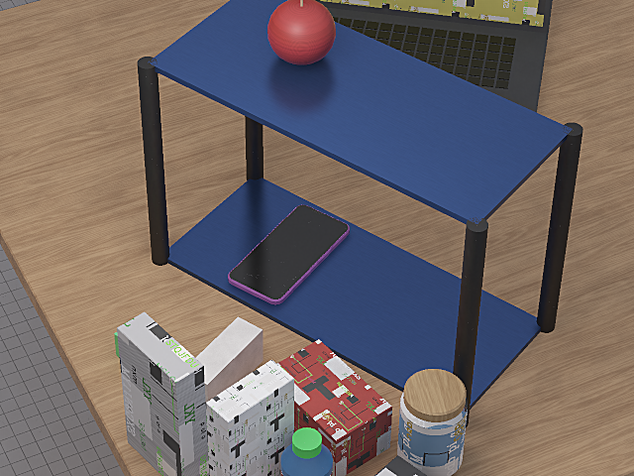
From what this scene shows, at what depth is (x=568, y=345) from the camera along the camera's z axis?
2081 mm

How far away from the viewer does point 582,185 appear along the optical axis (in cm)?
228.2

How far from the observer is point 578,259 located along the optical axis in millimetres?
2185

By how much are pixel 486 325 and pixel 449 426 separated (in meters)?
0.247

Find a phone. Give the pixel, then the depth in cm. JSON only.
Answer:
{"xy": [288, 254], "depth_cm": 216.4}

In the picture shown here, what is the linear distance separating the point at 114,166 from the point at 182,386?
0.565 meters

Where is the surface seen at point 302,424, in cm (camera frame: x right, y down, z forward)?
(-1.5, 20.0, 193.6)

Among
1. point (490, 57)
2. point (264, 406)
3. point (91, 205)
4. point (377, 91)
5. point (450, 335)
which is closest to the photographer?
point (264, 406)

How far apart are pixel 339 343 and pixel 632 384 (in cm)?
33.4

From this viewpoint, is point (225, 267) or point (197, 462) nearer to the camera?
point (197, 462)

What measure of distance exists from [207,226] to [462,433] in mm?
475

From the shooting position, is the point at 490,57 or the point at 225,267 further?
the point at 490,57

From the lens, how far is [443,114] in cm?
191.3

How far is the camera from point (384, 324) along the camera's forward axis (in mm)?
2092

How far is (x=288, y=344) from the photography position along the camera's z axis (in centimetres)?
207.8

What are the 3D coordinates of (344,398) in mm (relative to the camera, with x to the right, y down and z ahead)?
(29, 170, 1929)

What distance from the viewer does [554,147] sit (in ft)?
6.157

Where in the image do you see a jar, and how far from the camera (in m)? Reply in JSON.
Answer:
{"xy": [433, 421], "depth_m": 1.867}

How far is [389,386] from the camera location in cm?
203.3
